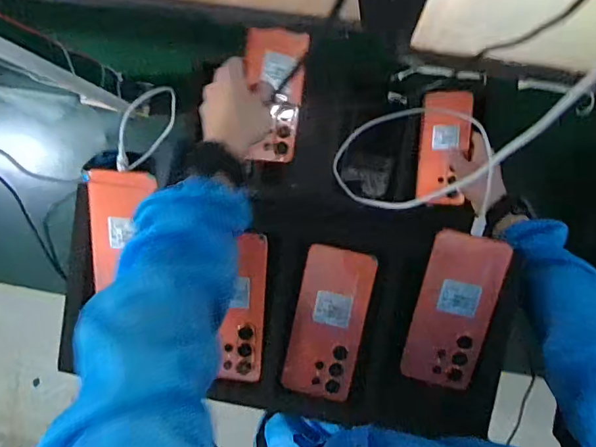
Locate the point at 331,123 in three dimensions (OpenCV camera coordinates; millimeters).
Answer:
(54, -159, 720)

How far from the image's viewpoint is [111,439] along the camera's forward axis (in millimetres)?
294

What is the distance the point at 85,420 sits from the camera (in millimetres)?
301

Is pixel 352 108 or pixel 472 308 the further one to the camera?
pixel 352 108

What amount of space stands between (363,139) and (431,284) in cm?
31.6

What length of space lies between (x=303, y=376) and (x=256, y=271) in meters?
0.13

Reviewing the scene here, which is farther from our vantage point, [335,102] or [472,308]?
[335,102]

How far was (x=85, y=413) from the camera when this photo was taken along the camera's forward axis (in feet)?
1.00

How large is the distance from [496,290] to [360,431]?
0.675ft

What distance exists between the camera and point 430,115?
690 millimetres

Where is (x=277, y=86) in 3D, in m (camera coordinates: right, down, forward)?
(-0.023, -0.155, 0.519)

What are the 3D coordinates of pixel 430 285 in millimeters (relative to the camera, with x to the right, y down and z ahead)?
(137, 64, 464)

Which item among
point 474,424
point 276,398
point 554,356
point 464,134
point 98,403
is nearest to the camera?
point 98,403

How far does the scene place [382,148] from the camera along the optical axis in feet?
2.34

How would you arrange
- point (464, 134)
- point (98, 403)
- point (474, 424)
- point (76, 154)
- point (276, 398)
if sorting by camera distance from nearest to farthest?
point (98, 403) → point (474, 424) → point (276, 398) → point (464, 134) → point (76, 154)

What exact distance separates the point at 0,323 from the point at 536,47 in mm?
2215

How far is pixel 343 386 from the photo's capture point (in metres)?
0.50

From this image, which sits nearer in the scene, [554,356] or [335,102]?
[554,356]

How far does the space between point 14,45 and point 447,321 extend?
0.56 metres

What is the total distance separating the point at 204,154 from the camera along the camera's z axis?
42.4cm

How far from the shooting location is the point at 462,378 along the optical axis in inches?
18.77

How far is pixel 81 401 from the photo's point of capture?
1.023 feet

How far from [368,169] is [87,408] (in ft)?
1.71
